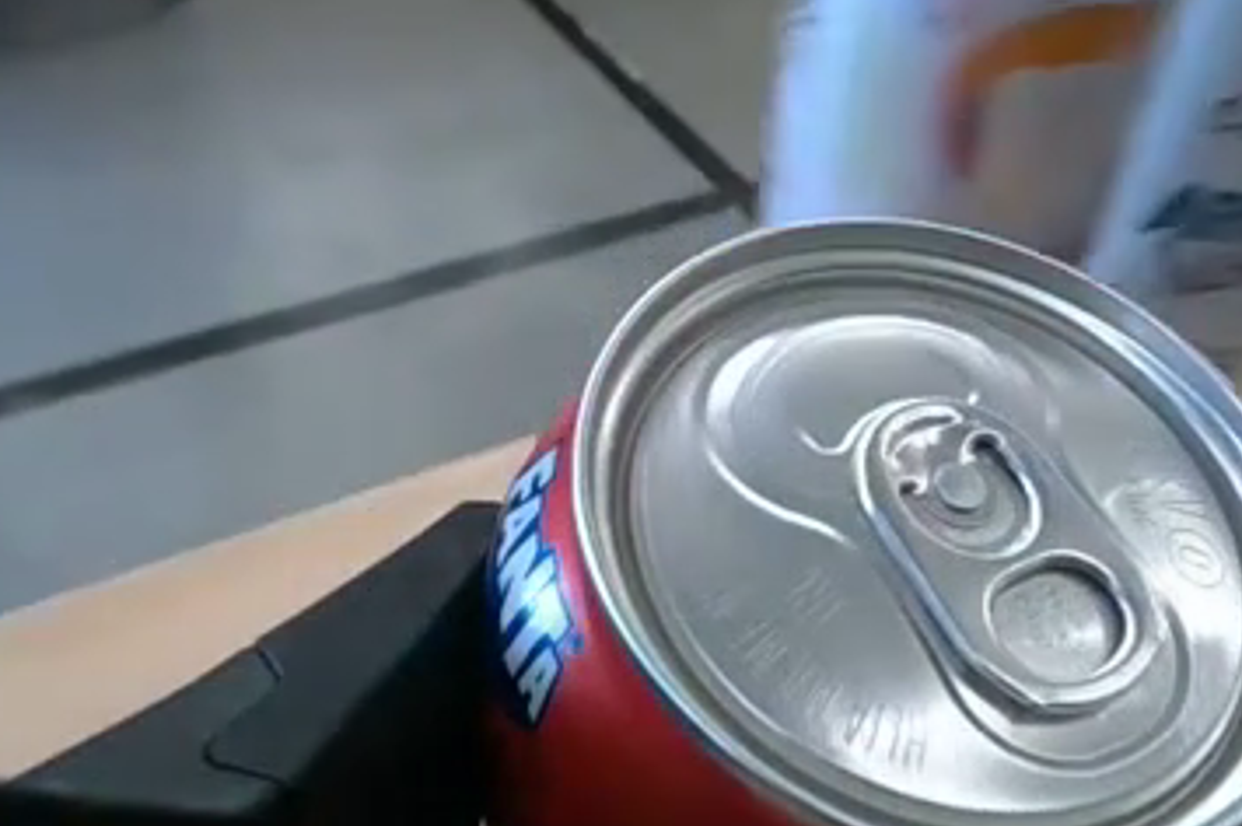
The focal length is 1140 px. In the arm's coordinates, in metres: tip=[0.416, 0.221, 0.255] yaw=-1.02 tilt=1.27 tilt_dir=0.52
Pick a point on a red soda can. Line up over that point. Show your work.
Red soda can: at (914, 547)
Where the gripper would land: (844, 560)
Offset right in the picture ≈ 0.000 m
Offset up in the picture ≈ -0.020 m
Picture right, in the arm's axes = (cos(yaw), sin(yaw)) = (cos(-1.02), sin(-1.02)) = (0.523, -0.852)
Picture up, in the arm's axes = (-sin(yaw), cos(yaw)) = (0.852, 0.523)
Move = offset right × picture right + offset up × picture up = 0.000 × (0.523, -0.852) + (-0.020) × (0.852, 0.523) = (-0.017, -0.010) m
New position = tip + move = (0.416, 0.221) + (-0.017, -0.010) = (0.399, 0.211) m
Length of the move = √((-0.017)² + (-0.010)²) = 0.01972 m
Lined up already (within 0.02 m)? 0.01972 < 0.02, so yes
